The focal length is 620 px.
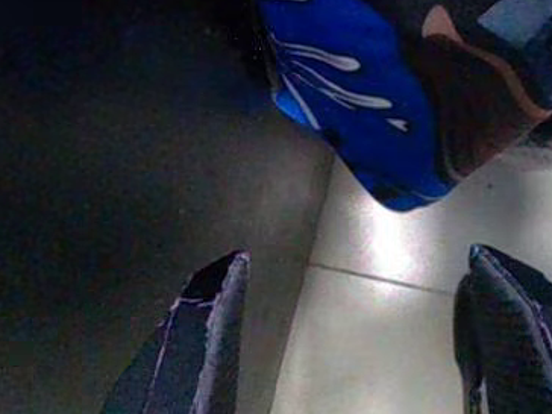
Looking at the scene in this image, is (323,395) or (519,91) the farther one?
(323,395)

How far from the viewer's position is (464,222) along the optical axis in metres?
0.624

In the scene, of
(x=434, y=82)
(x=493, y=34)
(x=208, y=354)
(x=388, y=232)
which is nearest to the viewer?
(x=208, y=354)

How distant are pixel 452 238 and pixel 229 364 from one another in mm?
560

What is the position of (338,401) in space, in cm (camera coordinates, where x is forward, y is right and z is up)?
(64.5, 6.5, -20.3)

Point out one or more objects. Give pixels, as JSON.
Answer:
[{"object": "blue print garment", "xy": [428, 0]}]

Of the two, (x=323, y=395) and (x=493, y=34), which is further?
(x=323, y=395)

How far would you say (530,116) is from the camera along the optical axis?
0.569 ft

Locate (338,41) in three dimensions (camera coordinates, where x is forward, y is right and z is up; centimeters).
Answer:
(19.7, 2.0, 5.3)

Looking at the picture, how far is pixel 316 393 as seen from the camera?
65.1 cm

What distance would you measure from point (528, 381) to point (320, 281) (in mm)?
574

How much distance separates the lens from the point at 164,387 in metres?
0.079

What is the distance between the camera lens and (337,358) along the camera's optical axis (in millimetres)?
645

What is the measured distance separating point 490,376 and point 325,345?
0.560 metres

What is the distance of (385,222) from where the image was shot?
25.21 inches

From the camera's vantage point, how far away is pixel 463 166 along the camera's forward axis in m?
0.237

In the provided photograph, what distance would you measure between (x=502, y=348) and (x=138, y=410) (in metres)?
0.056

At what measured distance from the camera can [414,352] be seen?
2.054ft
